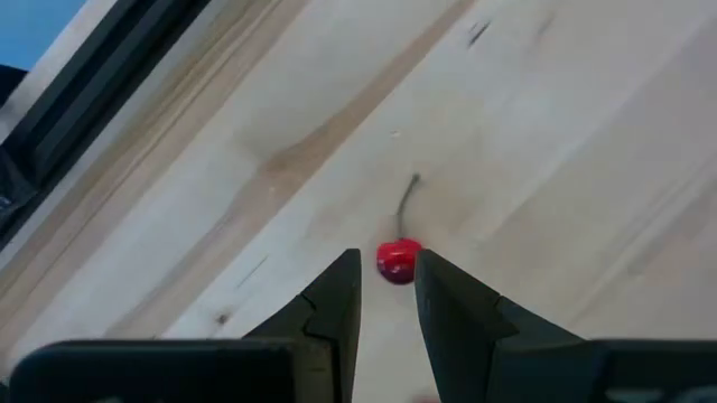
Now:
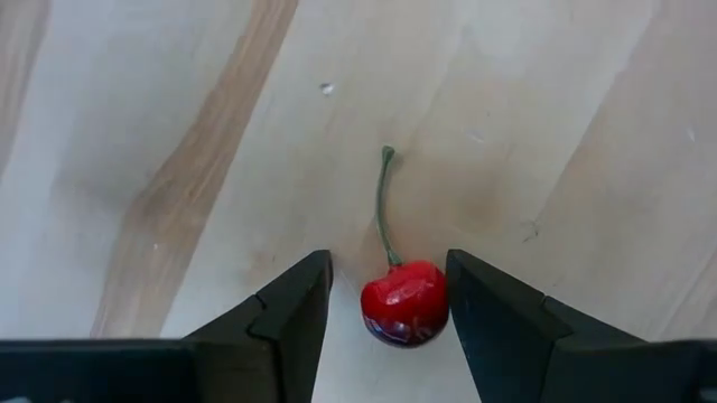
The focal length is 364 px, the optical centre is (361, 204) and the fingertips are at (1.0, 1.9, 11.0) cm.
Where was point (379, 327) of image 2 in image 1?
[384, 267]
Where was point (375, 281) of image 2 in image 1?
[387, 243]
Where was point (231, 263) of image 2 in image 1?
[309, 211]
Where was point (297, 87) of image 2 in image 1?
[378, 130]
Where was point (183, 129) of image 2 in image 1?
[310, 129]
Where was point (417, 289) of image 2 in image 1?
[405, 251]
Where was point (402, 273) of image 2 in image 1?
[402, 243]
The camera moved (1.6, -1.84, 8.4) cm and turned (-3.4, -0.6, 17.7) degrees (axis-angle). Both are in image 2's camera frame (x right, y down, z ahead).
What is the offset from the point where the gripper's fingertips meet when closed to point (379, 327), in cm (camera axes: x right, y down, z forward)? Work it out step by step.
Match in image 1: (384, 267)
Lens distortion: small
Without the rotation = (384, 267) rotated by (3.4, 0.6, -17.7) degrees = (402, 235)
Parallax in y = 235 − 327 = -92 px
Pixels from centre = 235 − 204 = 31 px
Depth = (focal length × move down − pixels from centre × move ahead) / parallax = (364 × (-1.84) − 31 × 8.4) / (-92) = (-669.76 − 260.4) / (-92) = -930.16 / (-92) = 10.1 cm
Right of the camera = (x − centre x) × depth / focal length = (379 − 361) × 10.1 / 364 = 0.5 cm
Down from the camera = (y − centre y) × depth / focal length = (327 − 204) × 10.1 / 364 = 3.4 cm
Offset = (right, down, depth) − fingertips = (0.5, 3.4, 10.1) − (1.0, 1.9, 11.0) = (-0.5, 1.5, -0.9) cm
Between the fingers? maybe
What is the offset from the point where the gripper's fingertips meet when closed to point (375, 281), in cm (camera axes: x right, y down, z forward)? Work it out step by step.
Match in image 1: (387, 243)
Lens distortion: small
Without the rotation = (387, 243) rotated by (3.4, 0.6, -17.7) degrees = (398, 211)
Parallax in y = 211 − 281 = -70 px
Pixels from centre = 211 − 204 = 7 px
Depth = (focal length × move down − pixels from centre × move ahead) / parallax = (364 × (-1.84) − 7 × 8.4) / (-70) = (-669.76 − 58.8) / (-70) = -728.56 / (-70) = 10.4 cm
Right of the camera = (x − centre x) × depth / focal length = (375 − 361) × 10.4 / 364 = 0.4 cm
Down from the camera = (y − centre y) × depth / focal length = (281 − 204) × 10.4 / 364 = 2.2 cm
Offset = (right, down, depth) − fingertips = (0.4, 2.2, 10.4) − (1.0, 1.9, 11.0) = (-0.6, 0.3, -0.6) cm
Between the fingers? yes
